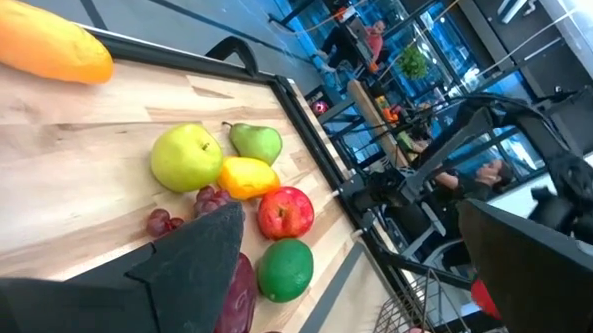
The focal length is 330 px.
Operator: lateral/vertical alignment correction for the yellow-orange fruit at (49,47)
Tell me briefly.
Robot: Jog 25.3 cm left and 5.2 cm up.
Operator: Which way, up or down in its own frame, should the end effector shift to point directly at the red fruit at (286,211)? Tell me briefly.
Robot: Go down.
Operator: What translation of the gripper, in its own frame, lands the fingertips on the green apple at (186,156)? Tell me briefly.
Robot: Go 15.8 cm left, 6.1 cm down and 23.4 cm forward.
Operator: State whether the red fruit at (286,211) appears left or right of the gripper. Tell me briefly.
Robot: Left for the red fruit at (286,211).
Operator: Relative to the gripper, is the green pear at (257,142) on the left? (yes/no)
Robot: yes
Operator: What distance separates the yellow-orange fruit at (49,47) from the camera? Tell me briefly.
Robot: Looks like 28.5 cm.
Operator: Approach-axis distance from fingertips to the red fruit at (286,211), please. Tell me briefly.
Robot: 30.6 cm in the pointing direction.
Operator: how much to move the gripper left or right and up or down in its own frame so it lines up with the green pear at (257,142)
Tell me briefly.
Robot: It's 11.3 cm left and 9.4 cm down.
